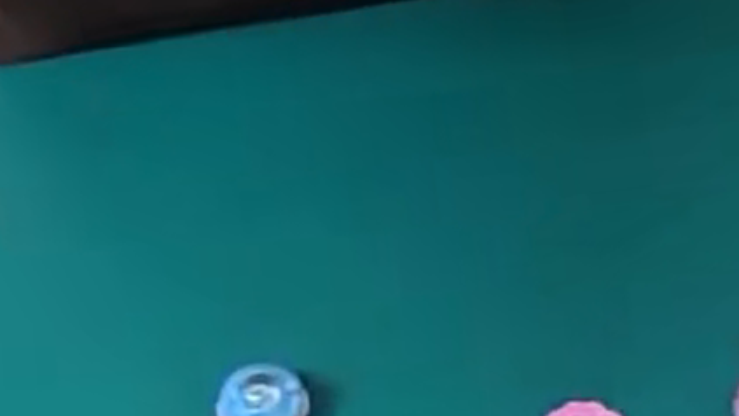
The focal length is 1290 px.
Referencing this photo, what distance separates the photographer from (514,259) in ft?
1.285

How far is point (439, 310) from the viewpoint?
0.388m

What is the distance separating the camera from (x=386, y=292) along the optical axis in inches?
15.47

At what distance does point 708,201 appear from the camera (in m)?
0.389

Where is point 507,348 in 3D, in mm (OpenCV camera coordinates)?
(41, 42, 380)

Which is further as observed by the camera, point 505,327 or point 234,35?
point 234,35

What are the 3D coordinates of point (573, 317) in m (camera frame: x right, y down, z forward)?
(0.061, 0.033, 0.383)

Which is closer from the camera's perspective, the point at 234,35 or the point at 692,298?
the point at 692,298

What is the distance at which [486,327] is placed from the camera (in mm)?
383

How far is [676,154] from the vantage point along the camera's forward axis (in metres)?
0.394

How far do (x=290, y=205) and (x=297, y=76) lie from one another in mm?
44

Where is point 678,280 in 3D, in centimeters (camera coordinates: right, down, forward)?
(9.3, 2.2, 38.4)

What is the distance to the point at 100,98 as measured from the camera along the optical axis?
40.6cm

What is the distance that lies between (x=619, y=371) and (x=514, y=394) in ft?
0.104

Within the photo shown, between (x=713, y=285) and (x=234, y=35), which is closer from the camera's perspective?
(x=713, y=285)

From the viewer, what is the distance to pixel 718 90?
0.395m

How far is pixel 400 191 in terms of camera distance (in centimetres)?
40.4

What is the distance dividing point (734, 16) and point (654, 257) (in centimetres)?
8.1

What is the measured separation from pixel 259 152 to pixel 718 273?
0.482 feet

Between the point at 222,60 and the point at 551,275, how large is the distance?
126 millimetres

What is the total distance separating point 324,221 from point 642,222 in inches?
3.87
